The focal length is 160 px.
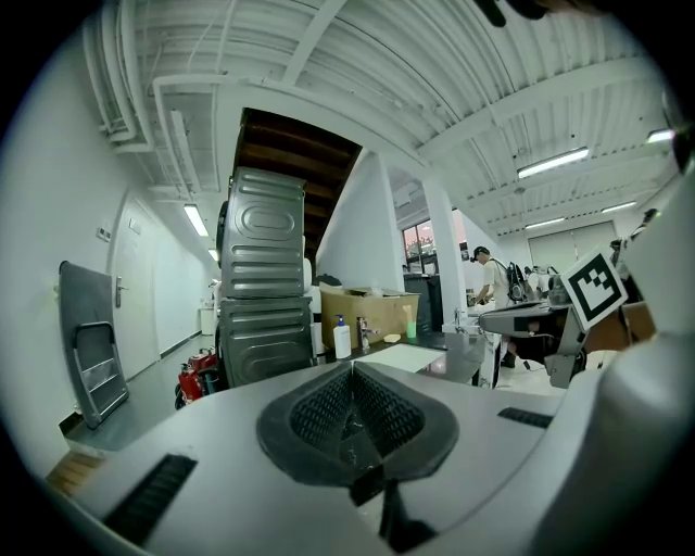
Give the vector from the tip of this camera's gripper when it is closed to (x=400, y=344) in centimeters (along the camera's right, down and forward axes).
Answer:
(27.2, 30.6, 74.1)

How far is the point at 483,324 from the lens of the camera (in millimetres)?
202

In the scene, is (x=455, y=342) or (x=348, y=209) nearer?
(x=455, y=342)

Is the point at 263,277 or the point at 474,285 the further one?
the point at 474,285

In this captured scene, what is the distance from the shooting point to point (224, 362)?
691 mm

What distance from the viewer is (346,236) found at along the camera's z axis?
6.892 ft

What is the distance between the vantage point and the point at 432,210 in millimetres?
1956

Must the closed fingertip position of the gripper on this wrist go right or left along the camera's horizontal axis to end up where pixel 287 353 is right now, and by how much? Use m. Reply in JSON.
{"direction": "left", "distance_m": 0.375}

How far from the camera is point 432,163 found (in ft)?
6.196

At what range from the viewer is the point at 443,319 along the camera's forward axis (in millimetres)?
1857

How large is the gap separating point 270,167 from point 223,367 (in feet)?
6.159

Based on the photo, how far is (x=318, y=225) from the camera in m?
2.353

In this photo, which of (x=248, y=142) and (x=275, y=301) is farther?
(x=248, y=142)

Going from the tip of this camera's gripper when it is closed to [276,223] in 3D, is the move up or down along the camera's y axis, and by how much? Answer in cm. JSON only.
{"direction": "up", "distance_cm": 40.5}

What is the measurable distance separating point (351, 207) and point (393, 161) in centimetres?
77.9

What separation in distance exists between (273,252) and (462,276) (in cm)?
201.2

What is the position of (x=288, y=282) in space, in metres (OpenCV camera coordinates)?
(-0.365, 0.018, 0.943)

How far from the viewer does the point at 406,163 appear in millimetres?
1692

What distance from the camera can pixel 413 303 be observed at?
1135mm

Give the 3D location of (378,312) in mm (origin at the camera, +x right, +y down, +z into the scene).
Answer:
(172, 193, 959)

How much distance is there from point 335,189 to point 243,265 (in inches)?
65.35

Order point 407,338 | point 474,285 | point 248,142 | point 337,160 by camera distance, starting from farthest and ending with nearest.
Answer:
point 474,285, point 337,160, point 248,142, point 407,338

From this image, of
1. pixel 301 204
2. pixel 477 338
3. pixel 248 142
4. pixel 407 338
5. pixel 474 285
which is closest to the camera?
pixel 477 338

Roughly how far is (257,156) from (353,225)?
1311mm

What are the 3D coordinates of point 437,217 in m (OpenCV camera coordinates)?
(1.139, -0.811, 1.914)

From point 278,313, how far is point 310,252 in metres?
1.971

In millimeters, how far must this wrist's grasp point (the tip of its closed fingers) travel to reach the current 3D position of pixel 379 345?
828
